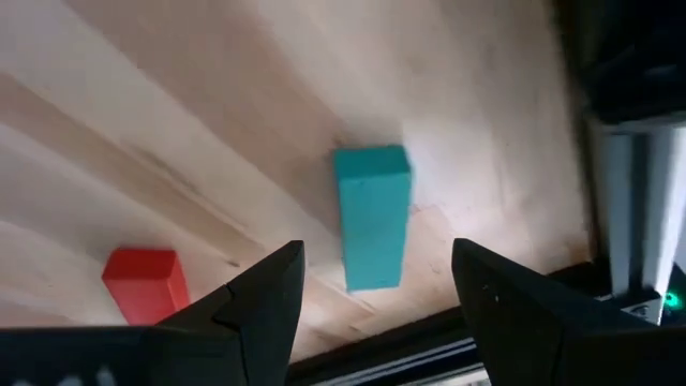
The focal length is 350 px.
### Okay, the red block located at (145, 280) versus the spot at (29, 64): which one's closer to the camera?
The spot at (29, 64)

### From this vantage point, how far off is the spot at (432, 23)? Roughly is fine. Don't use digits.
Eighty-eight millimetres

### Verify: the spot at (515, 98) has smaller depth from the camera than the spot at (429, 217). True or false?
True

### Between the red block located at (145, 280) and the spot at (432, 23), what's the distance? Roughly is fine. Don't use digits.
One hundred thirty-four millimetres

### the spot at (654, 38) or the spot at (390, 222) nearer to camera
The spot at (654, 38)

